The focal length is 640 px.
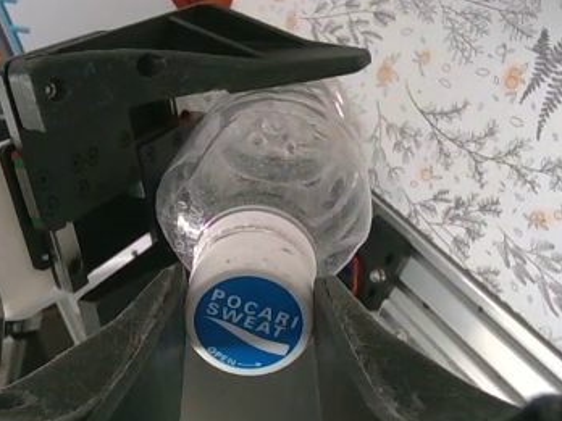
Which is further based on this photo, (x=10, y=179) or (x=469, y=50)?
(x=469, y=50)

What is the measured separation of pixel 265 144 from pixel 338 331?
0.090 metres

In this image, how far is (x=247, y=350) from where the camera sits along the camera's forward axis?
0.464 ft

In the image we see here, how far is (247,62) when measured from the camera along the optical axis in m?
0.204

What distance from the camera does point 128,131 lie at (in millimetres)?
226

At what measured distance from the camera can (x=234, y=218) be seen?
158mm

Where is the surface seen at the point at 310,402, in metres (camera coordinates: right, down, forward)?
(0.027, 0.180, 0.597)

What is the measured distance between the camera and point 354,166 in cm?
19.3

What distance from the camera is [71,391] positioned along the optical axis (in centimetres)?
7.6

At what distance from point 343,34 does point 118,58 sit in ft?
1.296

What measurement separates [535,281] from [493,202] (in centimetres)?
6.1

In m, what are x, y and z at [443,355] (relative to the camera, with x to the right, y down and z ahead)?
(0.121, 0.109, 0.480)

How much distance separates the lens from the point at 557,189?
40.9cm

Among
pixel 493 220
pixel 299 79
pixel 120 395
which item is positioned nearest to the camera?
pixel 120 395

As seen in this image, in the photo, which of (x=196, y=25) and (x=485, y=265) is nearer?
(x=196, y=25)

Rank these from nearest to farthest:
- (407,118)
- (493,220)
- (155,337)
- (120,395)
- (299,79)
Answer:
(120,395) → (155,337) → (299,79) → (493,220) → (407,118)

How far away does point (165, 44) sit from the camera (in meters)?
0.222

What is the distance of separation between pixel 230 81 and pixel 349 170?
0.048m

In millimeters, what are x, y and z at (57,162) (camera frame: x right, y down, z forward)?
(-76, -16, 213)

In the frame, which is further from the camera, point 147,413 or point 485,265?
point 485,265

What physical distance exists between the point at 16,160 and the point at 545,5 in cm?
34.9

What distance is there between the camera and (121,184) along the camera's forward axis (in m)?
0.232

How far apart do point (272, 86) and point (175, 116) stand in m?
0.050
